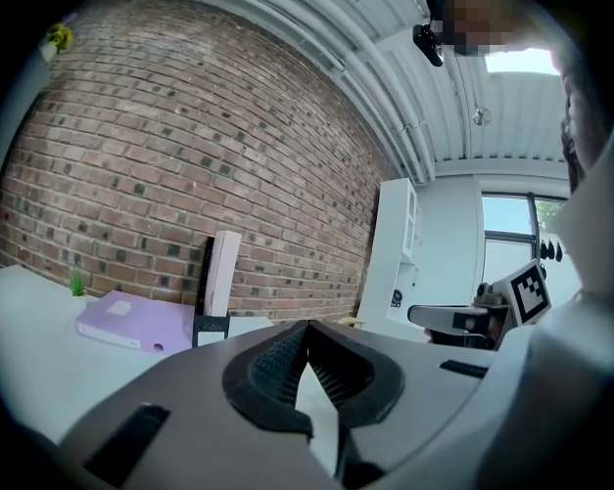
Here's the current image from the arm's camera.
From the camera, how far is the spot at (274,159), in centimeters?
64.6 centimeters
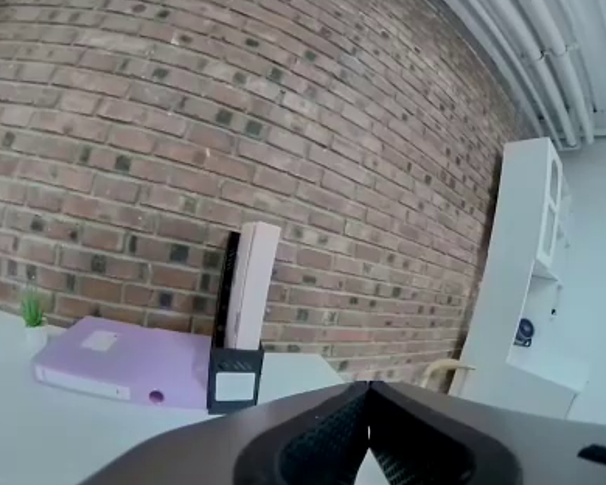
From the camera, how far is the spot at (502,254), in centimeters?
87.4 centimeters
